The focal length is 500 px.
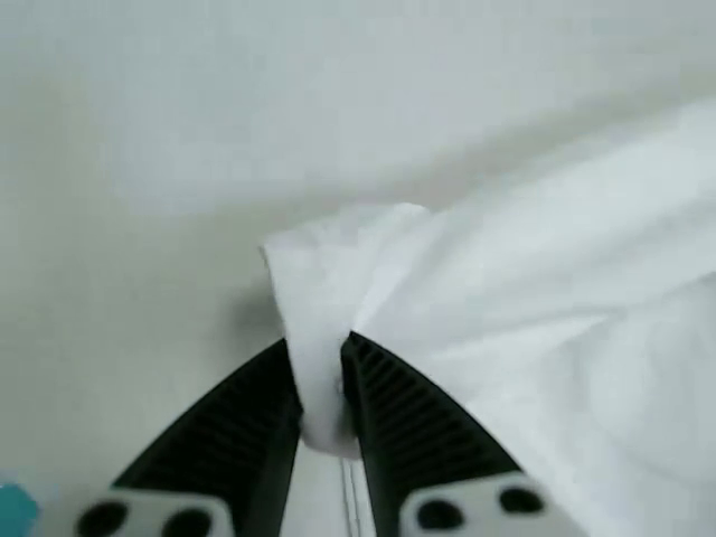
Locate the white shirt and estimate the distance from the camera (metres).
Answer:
(537,291), 0.172 metres

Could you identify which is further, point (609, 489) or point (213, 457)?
point (609, 489)

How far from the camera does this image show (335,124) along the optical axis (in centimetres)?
18.4

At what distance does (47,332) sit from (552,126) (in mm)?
200

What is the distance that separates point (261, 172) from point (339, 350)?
87 mm

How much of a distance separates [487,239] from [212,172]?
103 mm

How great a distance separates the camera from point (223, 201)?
0.188 m

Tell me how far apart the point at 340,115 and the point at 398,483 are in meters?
0.137

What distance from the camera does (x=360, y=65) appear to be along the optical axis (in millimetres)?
184

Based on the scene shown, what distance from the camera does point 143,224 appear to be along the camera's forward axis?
0.191m

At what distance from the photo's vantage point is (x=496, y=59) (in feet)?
0.584

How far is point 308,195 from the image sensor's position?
18.4cm

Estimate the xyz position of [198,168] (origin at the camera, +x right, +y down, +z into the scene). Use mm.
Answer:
(-60, -38, 190)

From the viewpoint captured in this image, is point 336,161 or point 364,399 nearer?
point 364,399

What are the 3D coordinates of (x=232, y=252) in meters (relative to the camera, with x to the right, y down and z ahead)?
(-0.046, -0.006, 0.187)

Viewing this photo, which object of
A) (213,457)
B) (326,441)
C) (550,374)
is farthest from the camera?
(550,374)

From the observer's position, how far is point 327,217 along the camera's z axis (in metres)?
0.179

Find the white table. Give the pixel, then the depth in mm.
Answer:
[135,168], 193 mm

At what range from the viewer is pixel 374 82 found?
0.183 m
